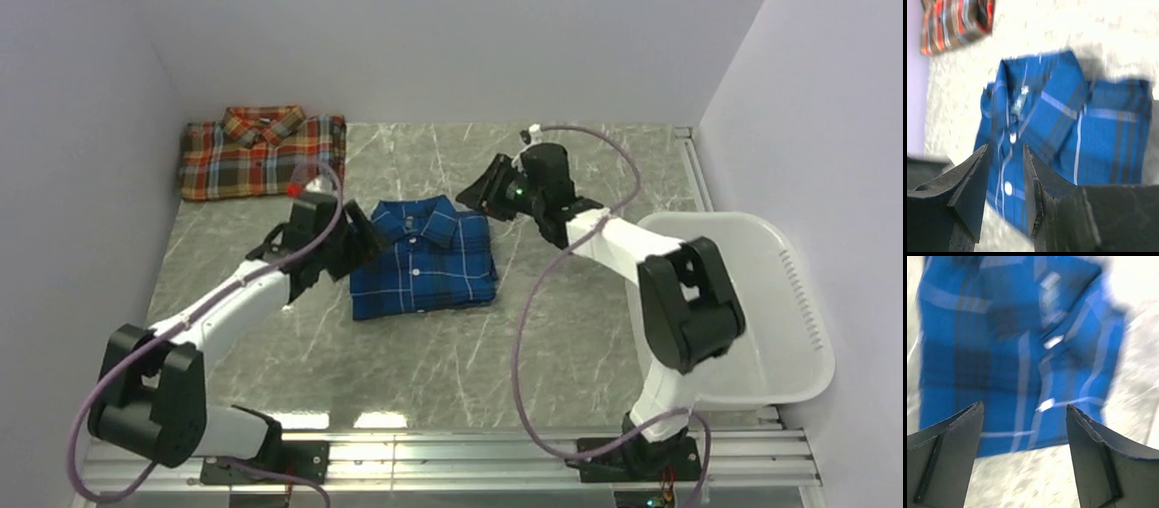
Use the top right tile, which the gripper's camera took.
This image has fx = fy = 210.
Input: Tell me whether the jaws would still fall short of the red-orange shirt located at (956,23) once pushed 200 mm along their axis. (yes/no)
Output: Yes
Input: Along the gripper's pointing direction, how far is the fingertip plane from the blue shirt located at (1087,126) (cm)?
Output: 5.0 cm
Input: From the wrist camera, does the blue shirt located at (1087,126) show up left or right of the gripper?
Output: Right
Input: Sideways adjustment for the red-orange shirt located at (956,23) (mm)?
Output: 115 mm left
